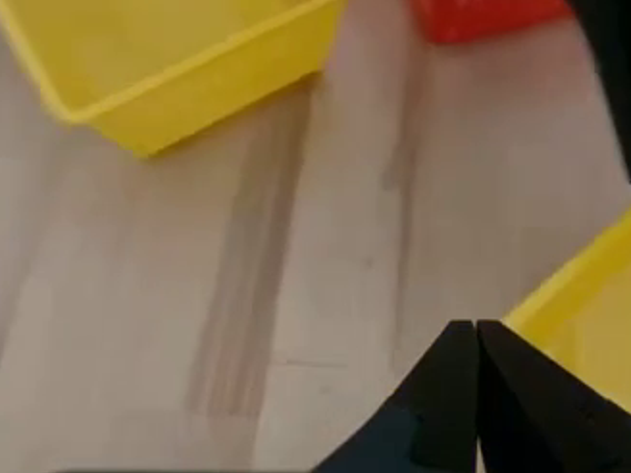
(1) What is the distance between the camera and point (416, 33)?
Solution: Roughly 27.9 cm.
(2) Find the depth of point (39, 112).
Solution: Roughly 27.4 cm.
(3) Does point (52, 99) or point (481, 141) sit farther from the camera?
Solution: Point (481, 141).
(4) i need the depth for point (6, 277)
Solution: Roughly 24.6 cm.
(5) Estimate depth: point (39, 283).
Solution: Roughly 24.5 cm.
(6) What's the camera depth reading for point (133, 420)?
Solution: Roughly 22.3 cm.
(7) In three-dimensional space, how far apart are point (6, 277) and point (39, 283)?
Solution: Roughly 1.2 cm.
